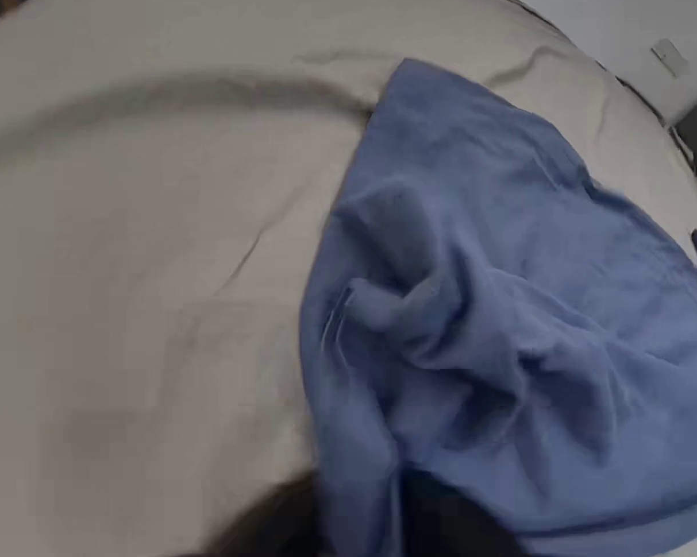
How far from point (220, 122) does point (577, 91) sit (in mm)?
515

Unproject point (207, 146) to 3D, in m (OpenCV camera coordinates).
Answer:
(-0.068, -0.066, 0.145)

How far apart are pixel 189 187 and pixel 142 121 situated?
5.8cm

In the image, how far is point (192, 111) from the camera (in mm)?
150

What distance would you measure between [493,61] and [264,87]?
0.27 meters

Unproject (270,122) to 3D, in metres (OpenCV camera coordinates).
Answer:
(-0.041, -0.084, 0.160)

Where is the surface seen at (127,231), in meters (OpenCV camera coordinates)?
(-0.094, -0.023, 0.120)

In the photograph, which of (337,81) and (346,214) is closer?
(346,214)

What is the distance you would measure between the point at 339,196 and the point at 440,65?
0.602ft

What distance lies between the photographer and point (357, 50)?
20.8 cm

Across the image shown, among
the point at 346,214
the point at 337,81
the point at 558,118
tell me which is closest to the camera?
the point at 346,214

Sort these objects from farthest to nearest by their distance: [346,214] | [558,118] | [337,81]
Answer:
[558,118]
[337,81]
[346,214]

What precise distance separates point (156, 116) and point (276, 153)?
0.07 metres

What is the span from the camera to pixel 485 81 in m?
0.25

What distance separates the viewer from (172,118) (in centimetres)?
14.6

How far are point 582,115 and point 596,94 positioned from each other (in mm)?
240

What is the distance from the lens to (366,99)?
188mm

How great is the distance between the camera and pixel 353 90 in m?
0.19

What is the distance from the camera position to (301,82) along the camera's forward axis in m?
0.18

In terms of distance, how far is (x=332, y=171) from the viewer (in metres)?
0.16

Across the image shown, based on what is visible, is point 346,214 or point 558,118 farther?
point 558,118

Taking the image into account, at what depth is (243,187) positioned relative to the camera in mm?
142
